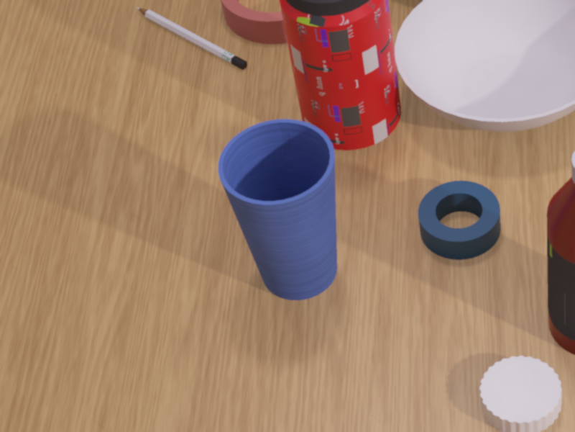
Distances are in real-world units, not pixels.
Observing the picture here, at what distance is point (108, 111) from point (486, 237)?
13.01 inches

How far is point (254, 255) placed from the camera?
943mm

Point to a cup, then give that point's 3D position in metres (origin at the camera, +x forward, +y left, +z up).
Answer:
(292,225), at (0.893, -0.003, -0.006)

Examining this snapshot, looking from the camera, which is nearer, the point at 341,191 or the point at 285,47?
the point at 341,191

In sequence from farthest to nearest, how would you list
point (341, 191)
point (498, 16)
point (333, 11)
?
1. point (498, 16)
2. point (341, 191)
3. point (333, 11)

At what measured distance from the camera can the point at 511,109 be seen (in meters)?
1.048

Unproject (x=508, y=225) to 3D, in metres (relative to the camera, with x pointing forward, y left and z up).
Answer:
(0.980, -0.152, -0.006)

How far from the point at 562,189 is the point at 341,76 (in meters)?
0.212

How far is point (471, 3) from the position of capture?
109.3cm

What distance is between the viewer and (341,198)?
1.019m

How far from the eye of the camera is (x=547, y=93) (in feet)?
3.455

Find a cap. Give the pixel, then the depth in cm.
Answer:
(520, 394), 87.0 cm

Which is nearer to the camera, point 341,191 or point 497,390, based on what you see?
point 497,390

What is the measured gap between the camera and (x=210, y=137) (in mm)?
1080

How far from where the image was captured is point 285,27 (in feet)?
3.238

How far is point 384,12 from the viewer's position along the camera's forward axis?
97.4 cm

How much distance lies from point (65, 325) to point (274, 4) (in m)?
0.347

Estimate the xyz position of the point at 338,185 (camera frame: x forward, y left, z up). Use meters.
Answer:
(1.028, -0.037, 0.022)

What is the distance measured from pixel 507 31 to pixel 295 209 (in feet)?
0.991
